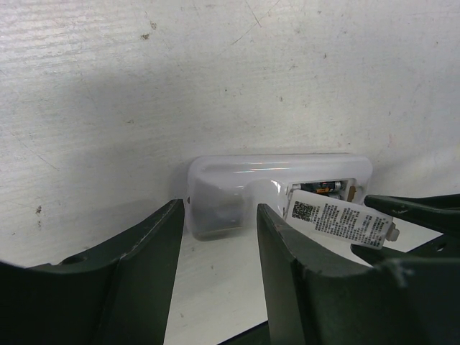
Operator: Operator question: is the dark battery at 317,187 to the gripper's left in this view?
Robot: No
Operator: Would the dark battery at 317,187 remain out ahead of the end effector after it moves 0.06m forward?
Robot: No
